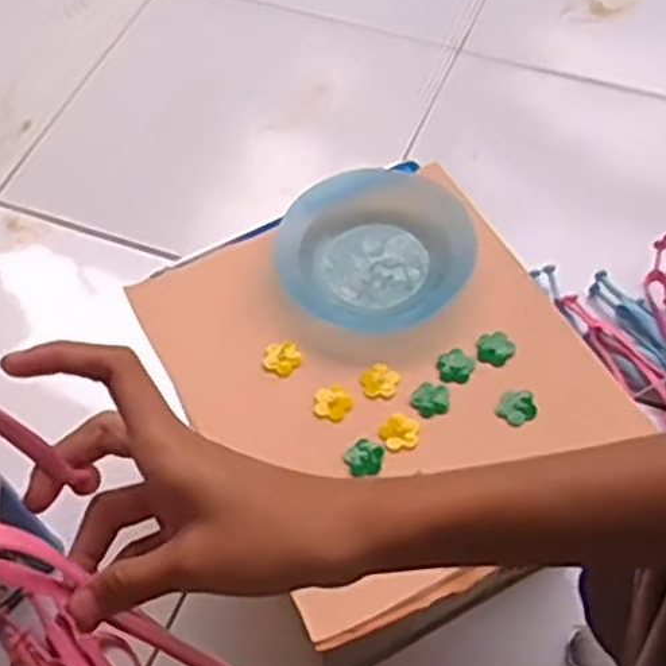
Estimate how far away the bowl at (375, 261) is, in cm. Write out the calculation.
Endpoints: (273, 251), (478, 251)
Physical size ≈ 13.3 cm
Apparent size = 478 - 273 = 205 px
Focal length ≈ 920 px
Depth = focal length · physical size / apparent size = 920 · 13.3 / 205 = 59.7 cm
